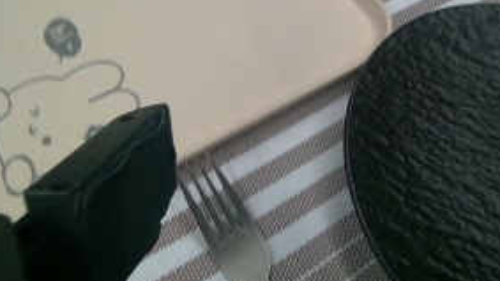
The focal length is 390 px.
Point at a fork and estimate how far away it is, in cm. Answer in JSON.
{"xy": [237, 246], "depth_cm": 18.3}
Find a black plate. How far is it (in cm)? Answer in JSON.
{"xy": [479, 60], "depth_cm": 23.7}
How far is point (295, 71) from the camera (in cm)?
23.5
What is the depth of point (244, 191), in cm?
19.8
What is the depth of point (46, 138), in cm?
20.1
